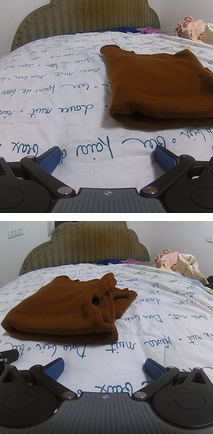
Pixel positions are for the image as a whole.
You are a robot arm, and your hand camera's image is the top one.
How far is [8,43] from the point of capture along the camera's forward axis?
87.6cm

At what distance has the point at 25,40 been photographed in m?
0.936

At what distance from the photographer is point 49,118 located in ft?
0.591

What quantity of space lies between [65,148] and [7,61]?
0.444 m

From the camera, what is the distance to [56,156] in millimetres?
123

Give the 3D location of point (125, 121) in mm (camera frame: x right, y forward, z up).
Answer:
(22, 160, -17)

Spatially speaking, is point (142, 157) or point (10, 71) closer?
point (142, 157)

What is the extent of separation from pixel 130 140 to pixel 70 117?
0.265ft

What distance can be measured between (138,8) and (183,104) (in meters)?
1.937

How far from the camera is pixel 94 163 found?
0.130 metres

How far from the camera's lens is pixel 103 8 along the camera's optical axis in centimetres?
125.7

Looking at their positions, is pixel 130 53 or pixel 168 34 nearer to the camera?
pixel 130 53

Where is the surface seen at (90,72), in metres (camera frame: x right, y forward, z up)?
(-0.033, 0.297, 0.071)

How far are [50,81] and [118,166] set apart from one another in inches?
8.44

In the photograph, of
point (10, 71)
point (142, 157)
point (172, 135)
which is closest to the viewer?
point (142, 157)

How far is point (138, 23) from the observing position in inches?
66.29

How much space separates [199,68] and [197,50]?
36.6 cm

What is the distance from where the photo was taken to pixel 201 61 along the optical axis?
0.375m

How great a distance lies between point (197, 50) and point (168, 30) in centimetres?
192.3

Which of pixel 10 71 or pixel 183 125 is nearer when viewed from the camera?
pixel 183 125

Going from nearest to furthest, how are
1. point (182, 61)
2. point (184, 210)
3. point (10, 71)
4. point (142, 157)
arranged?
1. point (184, 210)
2. point (142, 157)
3. point (182, 61)
4. point (10, 71)

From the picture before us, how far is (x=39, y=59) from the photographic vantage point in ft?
1.257

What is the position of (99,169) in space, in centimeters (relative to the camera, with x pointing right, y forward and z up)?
(-0.7, 12.5, -5.8)
